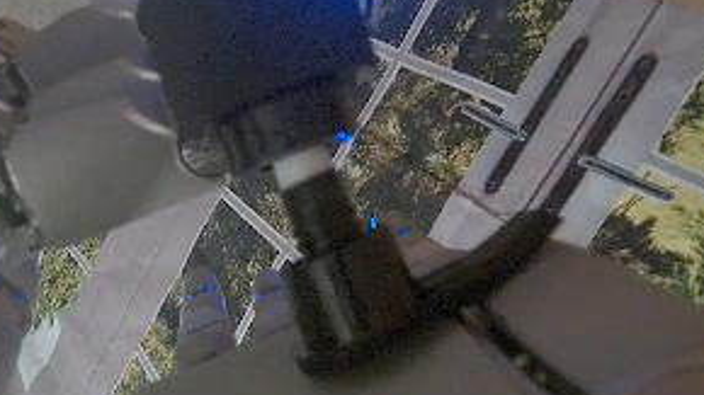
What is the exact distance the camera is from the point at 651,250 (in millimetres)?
388

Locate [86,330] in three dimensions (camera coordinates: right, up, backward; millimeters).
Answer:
(-353, -163, -670)

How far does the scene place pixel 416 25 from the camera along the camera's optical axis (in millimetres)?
530

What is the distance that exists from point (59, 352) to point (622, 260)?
0.67 m

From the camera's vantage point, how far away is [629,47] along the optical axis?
429mm

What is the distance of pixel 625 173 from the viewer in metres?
0.41

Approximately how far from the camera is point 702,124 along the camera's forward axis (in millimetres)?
395

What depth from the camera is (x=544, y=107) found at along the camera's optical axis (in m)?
0.45

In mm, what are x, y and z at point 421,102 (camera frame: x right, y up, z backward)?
(57, 78, -504)

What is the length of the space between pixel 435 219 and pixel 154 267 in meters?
0.35

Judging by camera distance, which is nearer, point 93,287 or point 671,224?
point 671,224

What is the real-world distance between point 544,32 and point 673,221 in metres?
0.16

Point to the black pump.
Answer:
[333, 248]

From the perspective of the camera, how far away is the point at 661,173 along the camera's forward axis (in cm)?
39.7

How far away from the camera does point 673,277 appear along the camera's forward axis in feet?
1.24

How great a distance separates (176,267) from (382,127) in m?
0.28
